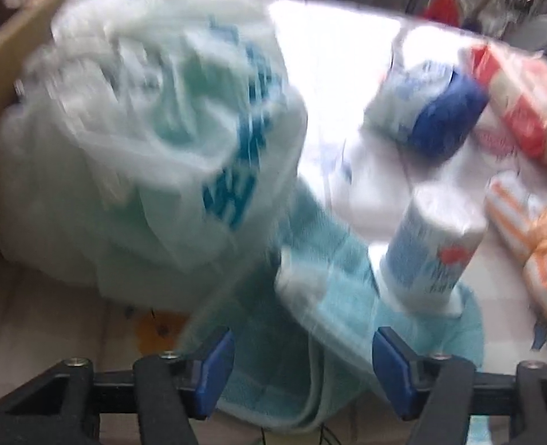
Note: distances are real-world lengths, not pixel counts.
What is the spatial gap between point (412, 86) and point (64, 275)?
326 mm

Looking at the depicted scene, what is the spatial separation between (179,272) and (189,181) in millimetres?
69

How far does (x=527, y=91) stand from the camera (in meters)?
0.41

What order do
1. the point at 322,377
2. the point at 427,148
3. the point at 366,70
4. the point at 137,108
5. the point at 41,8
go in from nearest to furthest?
the point at 137,108, the point at 322,377, the point at 41,8, the point at 427,148, the point at 366,70

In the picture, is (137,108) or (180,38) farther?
(180,38)

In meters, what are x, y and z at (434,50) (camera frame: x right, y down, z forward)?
(0.214, -0.234, 0.521)

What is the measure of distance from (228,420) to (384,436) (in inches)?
3.54

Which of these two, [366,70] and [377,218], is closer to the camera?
[377,218]

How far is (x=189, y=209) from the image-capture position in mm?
180

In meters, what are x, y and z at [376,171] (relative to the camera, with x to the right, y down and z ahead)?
(0.086, -0.043, 0.353)

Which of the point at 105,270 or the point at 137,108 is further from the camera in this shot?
the point at 105,270

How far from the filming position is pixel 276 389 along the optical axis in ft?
0.73

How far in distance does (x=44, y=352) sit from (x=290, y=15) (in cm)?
46.6

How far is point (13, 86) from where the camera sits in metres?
0.24

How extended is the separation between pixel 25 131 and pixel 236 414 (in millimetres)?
190

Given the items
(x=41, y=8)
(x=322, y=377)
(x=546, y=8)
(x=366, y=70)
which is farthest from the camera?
(x=546, y=8)

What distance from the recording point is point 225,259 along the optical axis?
22.5cm

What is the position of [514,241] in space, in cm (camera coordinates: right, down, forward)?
(19.2, 1.4, 30.7)

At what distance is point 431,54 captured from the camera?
0.51 m

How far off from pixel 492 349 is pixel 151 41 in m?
0.29

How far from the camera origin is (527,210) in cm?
30.6

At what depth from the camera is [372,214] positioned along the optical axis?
1.059ft

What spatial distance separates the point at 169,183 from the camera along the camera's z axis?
0.17 metres
